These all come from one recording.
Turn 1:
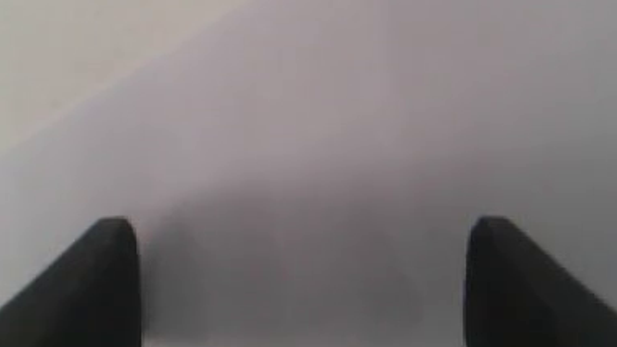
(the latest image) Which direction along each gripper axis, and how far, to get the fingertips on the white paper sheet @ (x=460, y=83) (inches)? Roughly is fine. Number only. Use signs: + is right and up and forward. +1, +1, +1
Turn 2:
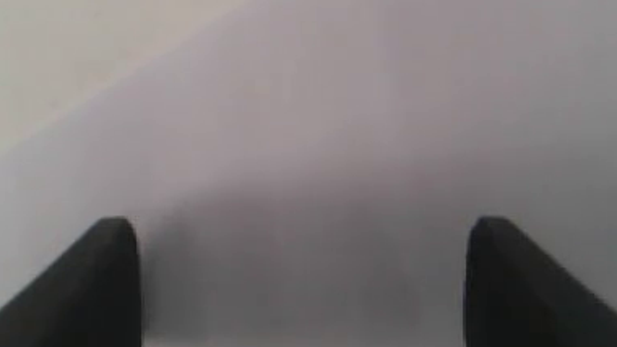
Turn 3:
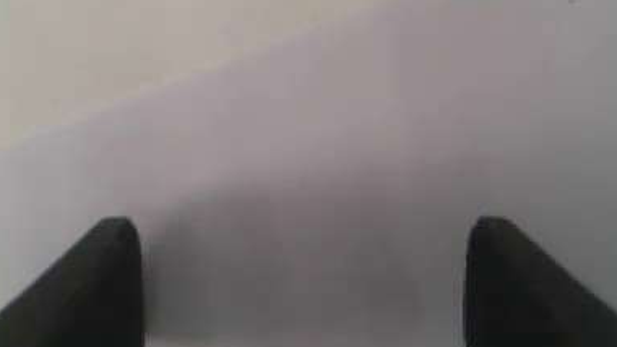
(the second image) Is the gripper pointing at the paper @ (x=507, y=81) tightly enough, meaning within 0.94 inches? no
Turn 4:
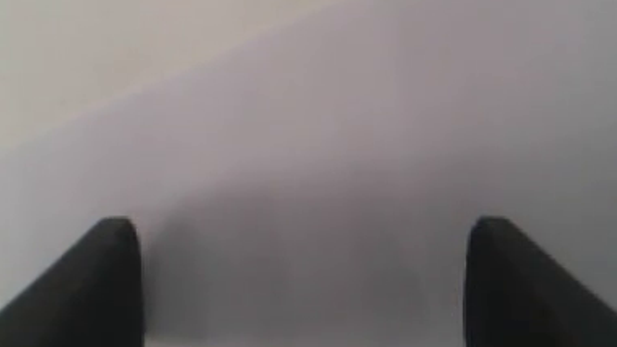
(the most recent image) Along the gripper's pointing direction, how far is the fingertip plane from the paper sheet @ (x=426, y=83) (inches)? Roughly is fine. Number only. 1
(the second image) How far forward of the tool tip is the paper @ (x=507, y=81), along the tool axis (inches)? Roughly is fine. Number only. 1
